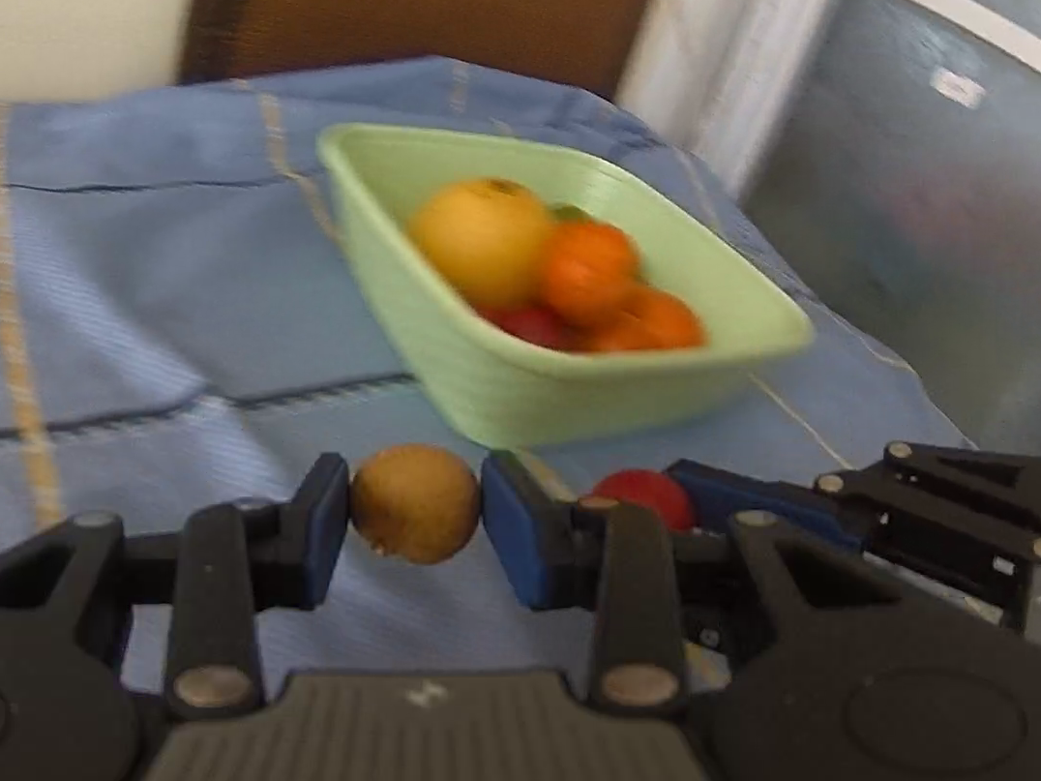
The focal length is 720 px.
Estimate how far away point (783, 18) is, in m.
0.52
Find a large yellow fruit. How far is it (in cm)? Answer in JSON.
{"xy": [480, 233], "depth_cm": 26.5}
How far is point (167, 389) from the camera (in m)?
0.21
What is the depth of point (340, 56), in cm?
44.6
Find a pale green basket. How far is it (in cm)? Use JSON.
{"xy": [501, 390], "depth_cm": 21.0}
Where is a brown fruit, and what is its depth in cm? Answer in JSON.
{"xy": [415, 499], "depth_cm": 13.9}
